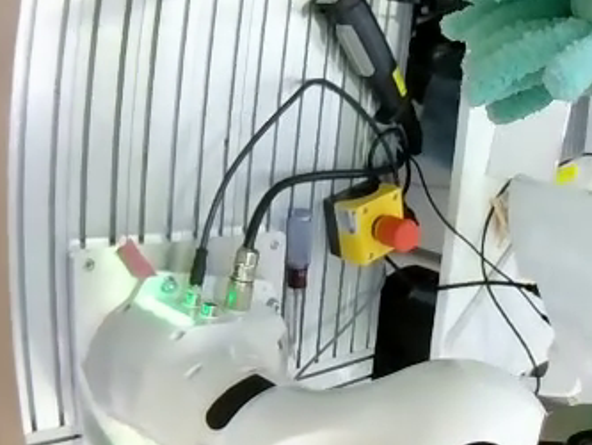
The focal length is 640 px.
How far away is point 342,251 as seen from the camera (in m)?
0.650

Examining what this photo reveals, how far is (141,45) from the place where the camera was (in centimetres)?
47.7

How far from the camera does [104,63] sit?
1.520 feet

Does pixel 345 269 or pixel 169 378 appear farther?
pixel 345 269

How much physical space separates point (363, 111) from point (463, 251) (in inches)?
7.35

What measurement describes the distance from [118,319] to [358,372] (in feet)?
1.153

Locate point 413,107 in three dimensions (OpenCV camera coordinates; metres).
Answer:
(0.124, -0.123, 0.668)

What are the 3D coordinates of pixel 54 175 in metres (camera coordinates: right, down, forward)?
(-0.185, -0.035, 0.466)

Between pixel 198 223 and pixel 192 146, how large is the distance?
0.065 meters

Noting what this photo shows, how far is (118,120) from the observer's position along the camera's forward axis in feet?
1.583

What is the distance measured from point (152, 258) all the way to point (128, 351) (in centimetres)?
7.9

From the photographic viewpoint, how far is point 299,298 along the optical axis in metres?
0.650

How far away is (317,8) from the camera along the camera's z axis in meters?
0.570

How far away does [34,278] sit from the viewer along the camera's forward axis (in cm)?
48.1

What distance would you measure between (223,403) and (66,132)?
22.8cm

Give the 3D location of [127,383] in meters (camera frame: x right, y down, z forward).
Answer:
(-0.137, 0.127, 0.492)

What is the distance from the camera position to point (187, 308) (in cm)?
51.0

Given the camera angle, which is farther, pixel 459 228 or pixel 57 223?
pixel 459 228

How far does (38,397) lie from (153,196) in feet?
0.632

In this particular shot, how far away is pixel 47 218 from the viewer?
47.3cm

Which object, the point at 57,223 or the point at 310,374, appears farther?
the point at 310,374
